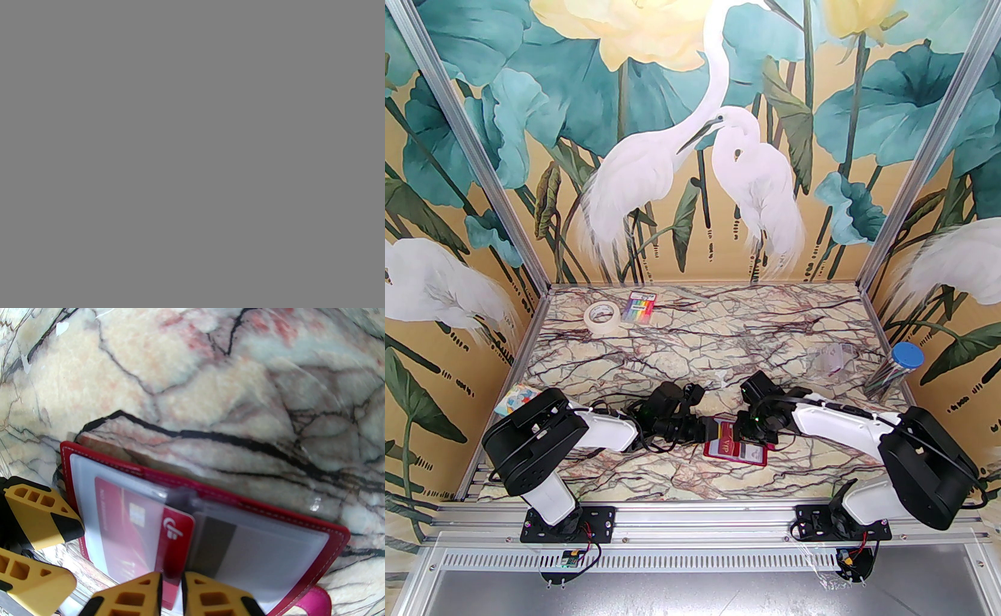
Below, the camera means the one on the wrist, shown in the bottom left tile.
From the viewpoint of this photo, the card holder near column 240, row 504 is 3 inches away.
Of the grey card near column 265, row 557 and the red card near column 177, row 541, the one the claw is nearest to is the red card.
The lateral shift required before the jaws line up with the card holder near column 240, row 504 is 1 inch right.
